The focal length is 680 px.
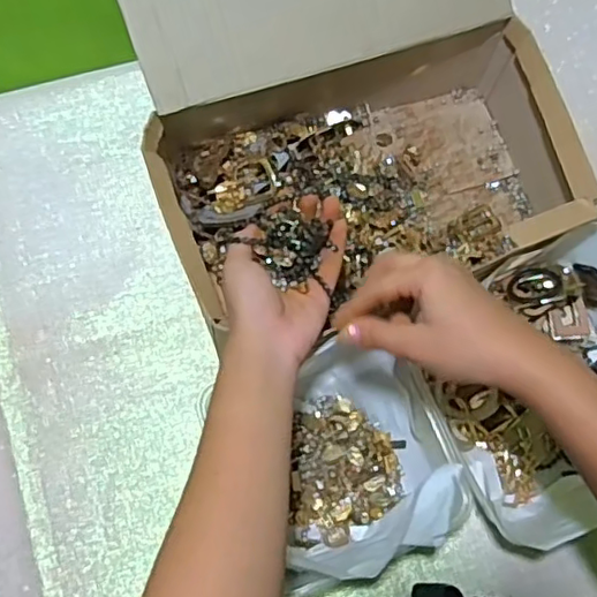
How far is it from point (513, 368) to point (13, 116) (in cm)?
54.9

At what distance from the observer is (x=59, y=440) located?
0.560 metres

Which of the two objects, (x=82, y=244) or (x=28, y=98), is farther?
(x=28, y=98)

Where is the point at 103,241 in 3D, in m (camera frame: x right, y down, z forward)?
(-0.177, -0.053, 0.623)

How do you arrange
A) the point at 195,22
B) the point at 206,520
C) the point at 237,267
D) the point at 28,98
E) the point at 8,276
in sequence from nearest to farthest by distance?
the point at 206,520 < the point at 237,267 < the point at 195,22 < the point at 8,276 < the point at 28,98

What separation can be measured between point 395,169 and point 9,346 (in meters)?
0.371

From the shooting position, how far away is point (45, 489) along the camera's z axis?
54.8 cm

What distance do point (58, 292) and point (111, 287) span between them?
1.80 inches

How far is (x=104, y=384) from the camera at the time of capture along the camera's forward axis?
1.883ft

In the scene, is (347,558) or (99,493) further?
(99,493)

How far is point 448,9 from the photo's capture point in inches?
22.05

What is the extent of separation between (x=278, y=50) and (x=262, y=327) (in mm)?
249

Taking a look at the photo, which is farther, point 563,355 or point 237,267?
point 237,267

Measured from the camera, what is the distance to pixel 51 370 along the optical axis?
0.580 metres

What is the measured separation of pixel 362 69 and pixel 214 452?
1.203 ft

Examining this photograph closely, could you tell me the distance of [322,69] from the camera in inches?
22.08

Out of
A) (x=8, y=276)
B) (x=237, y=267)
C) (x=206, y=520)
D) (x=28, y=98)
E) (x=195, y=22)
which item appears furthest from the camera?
(x=28, y=98)

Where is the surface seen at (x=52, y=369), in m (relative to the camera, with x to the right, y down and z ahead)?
(-0.206, 0.059, 0.580)

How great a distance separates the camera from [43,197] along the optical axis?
638mm

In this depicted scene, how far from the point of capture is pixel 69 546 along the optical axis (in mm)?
533

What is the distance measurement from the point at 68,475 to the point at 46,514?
3.2 centimetres

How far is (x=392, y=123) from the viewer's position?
2.164 feet

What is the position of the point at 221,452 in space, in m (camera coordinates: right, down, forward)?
(-0.043, 0.086, 0.385)
